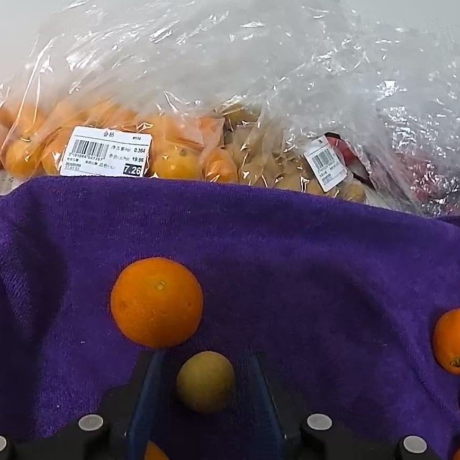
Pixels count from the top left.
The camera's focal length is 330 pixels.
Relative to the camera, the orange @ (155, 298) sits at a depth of 129 millimeters.
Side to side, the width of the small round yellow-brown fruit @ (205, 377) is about 22 millimeters.
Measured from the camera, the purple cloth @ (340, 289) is 187 millimeters away.
